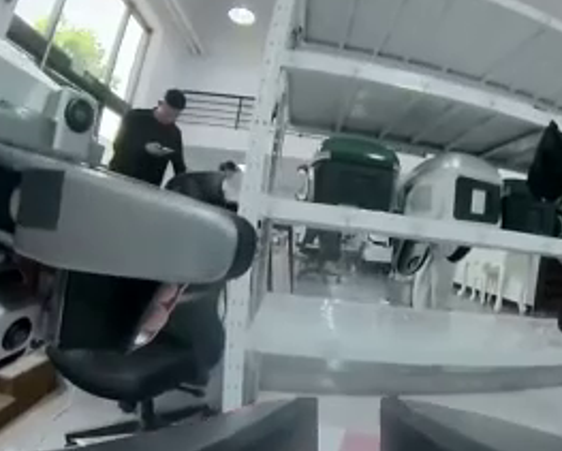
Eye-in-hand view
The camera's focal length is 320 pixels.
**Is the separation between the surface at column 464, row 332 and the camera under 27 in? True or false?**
false

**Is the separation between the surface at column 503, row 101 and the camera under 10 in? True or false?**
false

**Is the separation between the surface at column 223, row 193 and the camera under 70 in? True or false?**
true

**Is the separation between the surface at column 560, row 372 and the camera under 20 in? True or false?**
false

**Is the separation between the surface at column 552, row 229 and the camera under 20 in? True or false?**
false

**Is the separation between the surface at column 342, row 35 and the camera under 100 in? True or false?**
true

